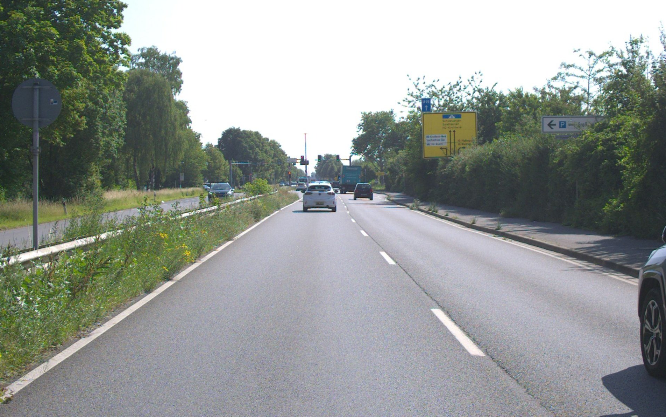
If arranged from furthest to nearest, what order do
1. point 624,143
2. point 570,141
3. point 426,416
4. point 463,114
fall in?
point 463,114
point 570,141
point 624,143
point 426,416

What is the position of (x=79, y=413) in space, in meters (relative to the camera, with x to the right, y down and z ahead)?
(-1.70, 1.37, 8.04)

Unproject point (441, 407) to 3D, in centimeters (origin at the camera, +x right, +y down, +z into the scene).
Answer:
(77, 139, 849)

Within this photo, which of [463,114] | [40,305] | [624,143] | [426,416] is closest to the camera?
[426,416]

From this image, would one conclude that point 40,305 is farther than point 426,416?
Yes

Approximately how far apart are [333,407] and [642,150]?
76.7 ft

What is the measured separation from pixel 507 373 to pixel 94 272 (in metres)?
5.12

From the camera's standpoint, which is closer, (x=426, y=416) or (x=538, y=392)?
(x=426, y=416)

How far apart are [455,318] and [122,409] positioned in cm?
653

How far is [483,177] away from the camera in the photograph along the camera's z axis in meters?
59.7

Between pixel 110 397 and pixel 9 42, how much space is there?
1860 inches

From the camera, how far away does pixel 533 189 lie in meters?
48.2

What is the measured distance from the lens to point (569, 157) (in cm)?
4130

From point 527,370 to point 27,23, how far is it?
152ft

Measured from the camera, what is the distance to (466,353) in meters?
11.1

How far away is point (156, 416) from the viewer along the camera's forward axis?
8.03m

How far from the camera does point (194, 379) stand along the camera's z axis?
9.53 m

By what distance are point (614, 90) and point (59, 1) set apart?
29.4 meters

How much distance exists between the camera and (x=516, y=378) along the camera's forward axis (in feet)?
32.1

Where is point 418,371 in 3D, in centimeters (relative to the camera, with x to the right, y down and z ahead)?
(72, 136, 1009)

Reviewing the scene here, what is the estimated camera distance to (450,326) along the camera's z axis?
43.2 feet

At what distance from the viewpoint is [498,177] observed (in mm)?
56018

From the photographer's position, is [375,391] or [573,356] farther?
[573,356]
